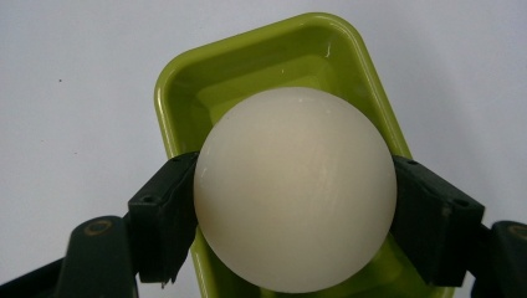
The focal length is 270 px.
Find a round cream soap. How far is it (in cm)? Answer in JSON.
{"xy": [295, 186], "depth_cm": 6.6}
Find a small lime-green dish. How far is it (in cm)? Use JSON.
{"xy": [305, 52], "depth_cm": 12.8}
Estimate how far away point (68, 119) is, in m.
0.155
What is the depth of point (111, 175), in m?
0.147
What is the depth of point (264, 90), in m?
0.137
